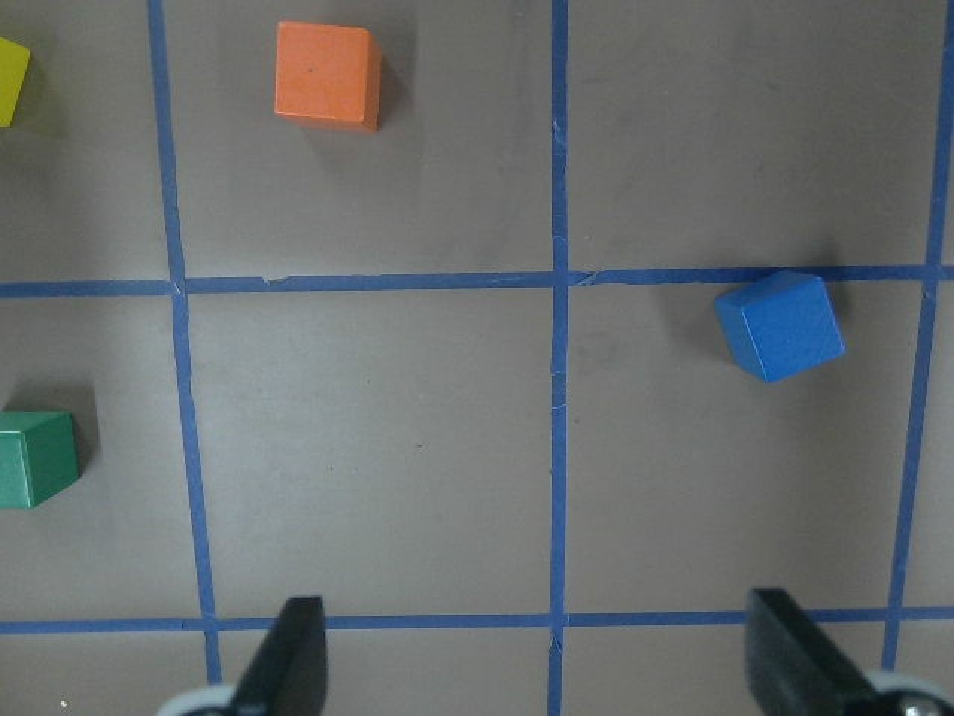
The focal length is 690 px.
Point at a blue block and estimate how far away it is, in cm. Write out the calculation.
Pixel: (780, 324)
Opposite edges: (729, 345), (831, 306)
Apparent span = sqrt((831 - 729)^2 + (345 - 306)^2) = 109 px
Actual span: about 6.3 cm
Distance from the camera = focal length * actual span / apparent span = 690 * 6.3 / 109 = 39.9 cm
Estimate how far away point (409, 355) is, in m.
0.450
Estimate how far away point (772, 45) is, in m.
0.414
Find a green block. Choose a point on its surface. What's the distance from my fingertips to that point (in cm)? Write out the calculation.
Where the fingertips would meet: pixel (532, 612), depth: about 16.0 cm
Green block: pixel (38, 448), depth: about 42.3 cm
Forward = object depth - fingertip depth = 42.3 - 16.0 = 26.3 cm
Right of the fingertips: about -28.7 cm
Down from the fingertips: about -0.1 cm
Straight-line distance = sqrt(forward^2 + right^2 + down^2) = sqrt(26.3^2 + (-28.7)^2 + (-0.1)^2) = 38.9 cm
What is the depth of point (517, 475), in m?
0.465
